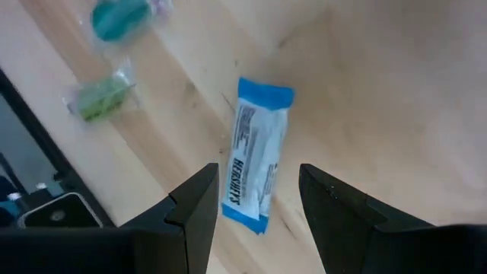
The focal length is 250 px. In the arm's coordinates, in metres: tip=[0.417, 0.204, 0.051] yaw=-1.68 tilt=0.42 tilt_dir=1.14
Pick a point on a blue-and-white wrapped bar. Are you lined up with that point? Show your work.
Blue-and-white wrapped bar: pixel (255, 155)
Where the gripper would land: (289, 151)
Error right in the image ~ -0.016 m
Error up in the image ~ -0.001 m
Image right, in the arm's axes = (cos(yaw), sin(yaw)) = (cos(-1.68), sin(-1.68)) = (-0.109, -0.994)
Image up, in the arm's axes = (-sin(yaw), cos(yaw)) = (0.994, -0.109)
Move = error right * image right + error up * image up = -0.016 * (-0.109, -0.994) + (-0.001) * (0.994, -0.109) = (0.001, 0.016) m
Goal = tip + move = (0.417, 0.204) + (0.001, 0.016) = (0.418, 0.220) m
Distance to move = sqrt(0.001**2 + 0.016**2) = 0.016 m
Lined up (within 0.02 m)? 0.016 < 0.02, so yes
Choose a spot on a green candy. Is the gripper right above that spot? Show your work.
Green candy: pixel (100, 100)
Where the gripper would land: (289, 151)
Error right in the image ~ -0.139 m
Error up in the image ~ 0.027 m
Image right, in the arm's axes = (cos(yaw), sin(yaw)) = (cos(-1.68), sin(-1.68)) = (-0.109, -0.994)
Image up, in the arm's axes = (-sin(yaw), cos(yaw)) = (0.994, -0.109)
Move = error right * image right + error up * image up = -0.139 * (-0.109, -0.994) + 0.027 * (0.994, -0.109) = (0.042, 0.135) m
Goal = tip + move = (0.417, 0.204) + (0.042, 0.135) = (0.459, 0.339) m
Distance to move = sqrt(0.042**2 + 0.135**2) = 0.141 m
Lined up (within 0.02 m)? 0.141 >= 0.02, so no
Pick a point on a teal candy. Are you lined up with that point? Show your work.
Teal candy: pixel (120, 17)
Where the gripper would land: (289, 151)
Error right in the image ~ -0.112 m
Error up in the image ~ 0.081 m
Image right, in the arm's axes = (cos(yaw), sin(yaw)) = (cos(-1.68), sin(-1.68)) = (-0.109, -0.994)
Image up, in the arm's axes = (-sin(yaw), cos(yaw)) = (0.994, -0.109)
Move = error right * image right + error up * image up = -0.112 * (-0.109, -0.994) + 0.081 * (0.994, -0.109) = (0.093, 0.102) m
Goal = tip + move = (0.417, 0.204) + (0.093, 0.102) = (0.510, 0.306) m
Distance to move = sqrt(0.093**2 + 0.102**2) = 0.138 m
Lined up (within 0.02 m)? 0.138 >= 0.02, so no
